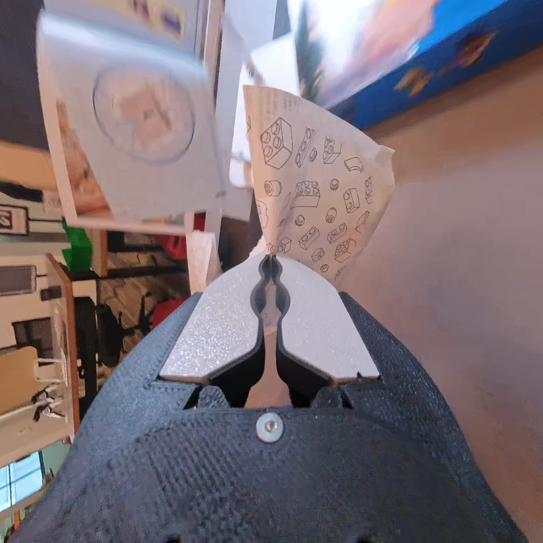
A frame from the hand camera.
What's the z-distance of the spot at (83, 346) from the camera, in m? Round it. Looks like 1.47 meters.
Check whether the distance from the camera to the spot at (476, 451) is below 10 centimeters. Nope
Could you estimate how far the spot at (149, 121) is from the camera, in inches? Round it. It's about 9 inches away.
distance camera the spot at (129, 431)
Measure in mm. The depth is 52 millimeters.
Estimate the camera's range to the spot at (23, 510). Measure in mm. The spot at (23, 510) sits about 3418 millimeters away.
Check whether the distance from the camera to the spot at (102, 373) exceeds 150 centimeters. Yep
